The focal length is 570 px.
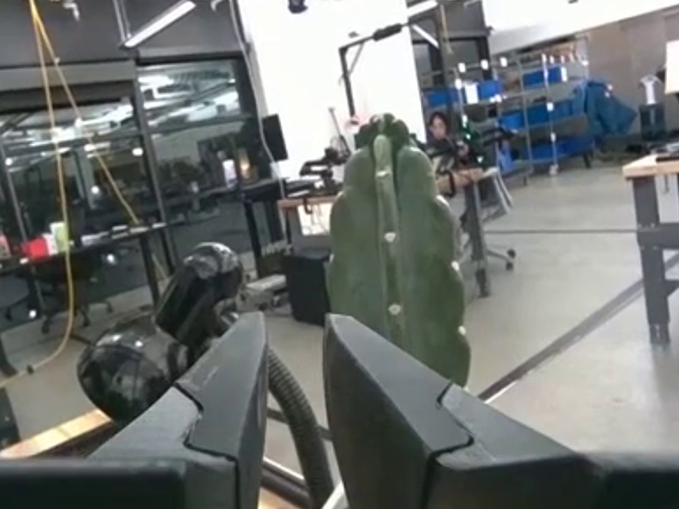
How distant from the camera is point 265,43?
536.0cm

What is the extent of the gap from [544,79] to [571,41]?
1.242 feet

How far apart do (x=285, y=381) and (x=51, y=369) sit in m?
4.004

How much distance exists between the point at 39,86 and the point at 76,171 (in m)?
0.753

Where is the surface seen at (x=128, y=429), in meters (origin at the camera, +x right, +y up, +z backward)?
(-0.024, -0.020, -0.063)

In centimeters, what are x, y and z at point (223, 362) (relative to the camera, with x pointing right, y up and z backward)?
(-1.7, -1.5, -8.1)

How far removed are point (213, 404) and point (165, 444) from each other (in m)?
0.010

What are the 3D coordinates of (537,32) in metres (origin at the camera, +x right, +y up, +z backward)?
(1.786, 2.042, -5.537)

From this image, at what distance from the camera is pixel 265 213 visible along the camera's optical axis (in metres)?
4.943

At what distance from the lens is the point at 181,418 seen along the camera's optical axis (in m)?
0.065

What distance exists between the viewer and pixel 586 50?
17.843 ft

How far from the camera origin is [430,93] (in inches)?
210.33

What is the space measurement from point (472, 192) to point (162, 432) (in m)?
3.944

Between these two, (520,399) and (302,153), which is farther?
(302,153)

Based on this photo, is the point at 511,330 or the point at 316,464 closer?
the point at 316,464

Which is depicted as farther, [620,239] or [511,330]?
[620,239]

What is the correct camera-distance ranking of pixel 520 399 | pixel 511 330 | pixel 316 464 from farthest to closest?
pixel 511 330
pixel 520 399
pixel 316 464

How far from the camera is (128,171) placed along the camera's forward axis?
15.918 ft

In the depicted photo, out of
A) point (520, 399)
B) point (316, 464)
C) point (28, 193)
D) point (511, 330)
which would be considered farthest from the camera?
point (28, 193)

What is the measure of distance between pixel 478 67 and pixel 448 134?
1981 millimetres

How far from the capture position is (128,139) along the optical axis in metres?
4.852

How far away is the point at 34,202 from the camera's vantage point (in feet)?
14.564

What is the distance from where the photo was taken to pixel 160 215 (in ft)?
16.348
